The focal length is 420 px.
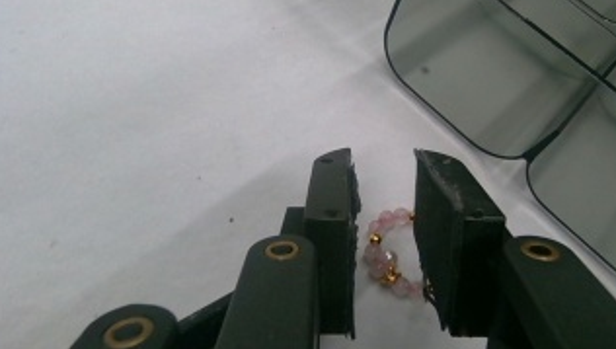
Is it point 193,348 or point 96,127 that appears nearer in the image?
point 193,348

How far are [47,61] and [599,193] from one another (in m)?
0.161

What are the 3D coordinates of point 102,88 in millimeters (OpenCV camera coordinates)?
(-57, -24, 123)

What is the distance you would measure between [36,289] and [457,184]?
91 mm

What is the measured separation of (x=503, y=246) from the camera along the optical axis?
0.221 feet

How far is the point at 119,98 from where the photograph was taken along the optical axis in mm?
123

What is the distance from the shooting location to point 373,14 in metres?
0.161

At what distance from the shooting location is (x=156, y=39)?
13.6 cm

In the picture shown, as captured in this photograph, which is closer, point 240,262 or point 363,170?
point 240,262

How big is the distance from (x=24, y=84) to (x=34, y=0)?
0.032 m

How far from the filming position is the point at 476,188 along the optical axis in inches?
3.10

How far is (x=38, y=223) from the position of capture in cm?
10.2

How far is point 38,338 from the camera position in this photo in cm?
9.0

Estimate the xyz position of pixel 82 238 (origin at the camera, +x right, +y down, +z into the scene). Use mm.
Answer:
(-52, 15, 102)

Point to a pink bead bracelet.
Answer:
(386, 248)

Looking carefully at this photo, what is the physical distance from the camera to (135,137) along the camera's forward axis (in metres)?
0.117

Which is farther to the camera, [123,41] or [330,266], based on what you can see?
[123,41]

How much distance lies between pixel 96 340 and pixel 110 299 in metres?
0.045
